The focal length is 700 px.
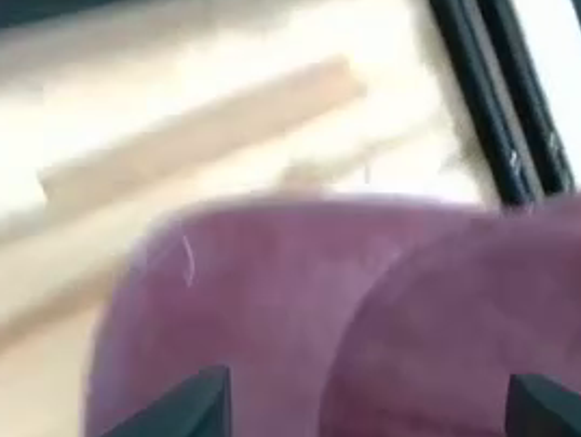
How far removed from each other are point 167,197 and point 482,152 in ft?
0.897

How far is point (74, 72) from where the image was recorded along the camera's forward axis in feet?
1.259

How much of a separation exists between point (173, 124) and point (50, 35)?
78 millimetres

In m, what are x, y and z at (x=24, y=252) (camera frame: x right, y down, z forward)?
(-0.132, 0.017, 0.354)

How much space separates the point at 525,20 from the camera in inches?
22.66

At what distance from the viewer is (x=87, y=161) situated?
0.380 metres

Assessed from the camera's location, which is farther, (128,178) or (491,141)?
(491,141)

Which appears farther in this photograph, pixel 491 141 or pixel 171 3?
pixel 491 141

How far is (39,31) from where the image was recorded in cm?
37.7

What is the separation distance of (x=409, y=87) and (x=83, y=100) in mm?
243

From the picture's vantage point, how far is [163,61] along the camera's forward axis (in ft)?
1.359

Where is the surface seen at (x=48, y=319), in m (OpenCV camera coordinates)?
(-0.121, 0.051, 0.353)

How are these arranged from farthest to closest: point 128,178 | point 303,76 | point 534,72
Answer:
point 534,72, point 303,76, point 128,178

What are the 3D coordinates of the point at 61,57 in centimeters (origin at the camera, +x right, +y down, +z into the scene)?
(-11.9, -8.3, 38.2)

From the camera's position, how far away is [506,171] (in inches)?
21.62

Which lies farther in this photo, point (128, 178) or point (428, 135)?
point (428, 135)

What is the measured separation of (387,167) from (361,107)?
4.6cm

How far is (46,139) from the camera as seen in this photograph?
14.54 inches

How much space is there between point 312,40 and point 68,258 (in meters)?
0.220

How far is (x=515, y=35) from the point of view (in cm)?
55.9

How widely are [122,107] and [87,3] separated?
0.055 meters

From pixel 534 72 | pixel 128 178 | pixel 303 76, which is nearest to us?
pixel 128 178

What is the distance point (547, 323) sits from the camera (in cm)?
17.3
